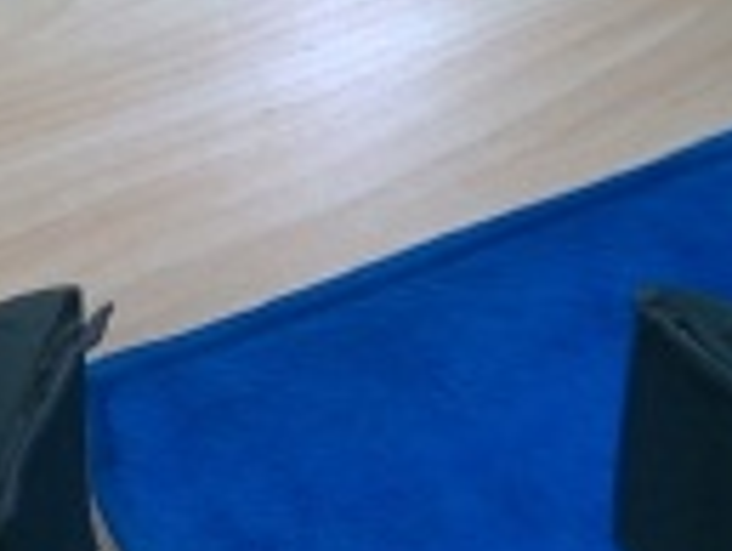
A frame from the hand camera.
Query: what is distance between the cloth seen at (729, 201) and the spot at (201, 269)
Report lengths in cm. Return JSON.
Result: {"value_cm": 13.0}
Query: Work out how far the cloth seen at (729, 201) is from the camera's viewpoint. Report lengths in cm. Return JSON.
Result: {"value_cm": 31.3}
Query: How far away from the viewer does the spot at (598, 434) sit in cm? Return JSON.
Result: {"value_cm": 26.1}
